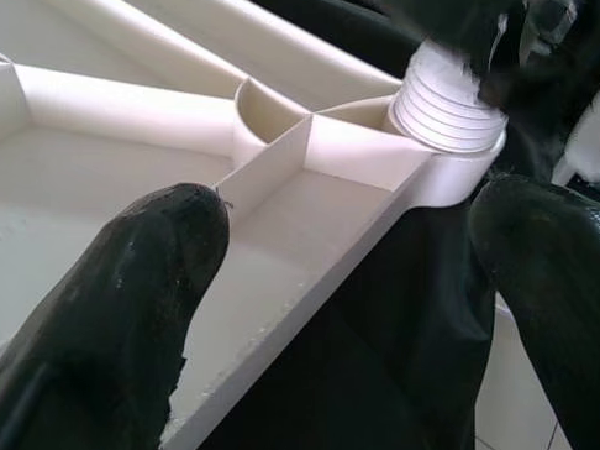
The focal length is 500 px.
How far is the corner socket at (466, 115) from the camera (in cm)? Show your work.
Physical size ~ 5.4 cm
Edges: (403, 80), (501, 135)
Size in the image = sqrt((501 - 403)**2 + (135 - 80)**2) = 112 px
Distance = focal length * physical size / size in the image = 500 * 5.4 / 112 = 24.1 cm
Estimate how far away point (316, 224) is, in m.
0.23
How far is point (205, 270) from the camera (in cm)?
9.1
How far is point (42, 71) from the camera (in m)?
0.22
